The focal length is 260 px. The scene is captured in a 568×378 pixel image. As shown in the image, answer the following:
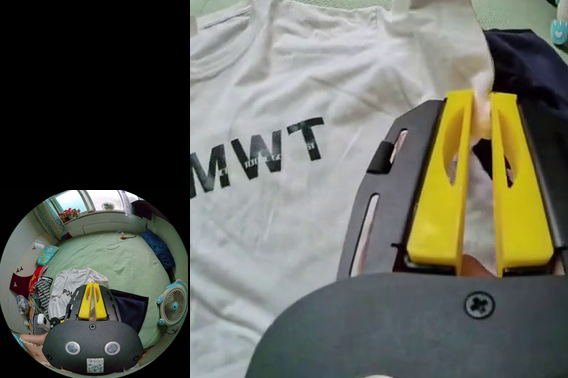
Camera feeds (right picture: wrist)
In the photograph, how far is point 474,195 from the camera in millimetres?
257

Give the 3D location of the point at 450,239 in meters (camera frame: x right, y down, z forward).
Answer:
(0.019, 0.014, 0.072)

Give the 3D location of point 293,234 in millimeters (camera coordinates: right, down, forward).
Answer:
(-76, 42, 237)

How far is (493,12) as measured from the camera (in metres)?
0.464

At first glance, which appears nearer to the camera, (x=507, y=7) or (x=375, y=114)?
(x=375, y=114)

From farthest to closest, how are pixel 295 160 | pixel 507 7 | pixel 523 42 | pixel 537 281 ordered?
pixel 507 7, pixel 523 42, pixel 295 160, pixel 537 281

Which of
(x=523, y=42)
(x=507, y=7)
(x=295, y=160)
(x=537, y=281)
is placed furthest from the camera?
(x=507, y=7)

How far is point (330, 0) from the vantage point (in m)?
0.374

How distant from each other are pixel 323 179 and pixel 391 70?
0.139 meters

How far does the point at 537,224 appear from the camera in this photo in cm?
6.5

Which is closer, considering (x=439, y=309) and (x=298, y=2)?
(x=439, y=309)

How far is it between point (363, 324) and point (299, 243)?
188 millimetres

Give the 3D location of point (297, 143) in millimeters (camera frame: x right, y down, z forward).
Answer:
(-84, -41, 265)

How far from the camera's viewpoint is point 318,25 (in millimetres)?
333

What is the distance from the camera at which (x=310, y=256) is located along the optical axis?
232mm

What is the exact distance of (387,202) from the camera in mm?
84

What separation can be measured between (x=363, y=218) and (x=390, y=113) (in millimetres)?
220

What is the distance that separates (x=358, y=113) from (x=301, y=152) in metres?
0.073

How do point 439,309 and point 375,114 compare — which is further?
point 375,114

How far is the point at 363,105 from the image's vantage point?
0.924 ft

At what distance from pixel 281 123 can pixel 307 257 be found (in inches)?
5.19

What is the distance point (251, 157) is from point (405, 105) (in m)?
0.173

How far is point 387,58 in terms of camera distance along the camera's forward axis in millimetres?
284
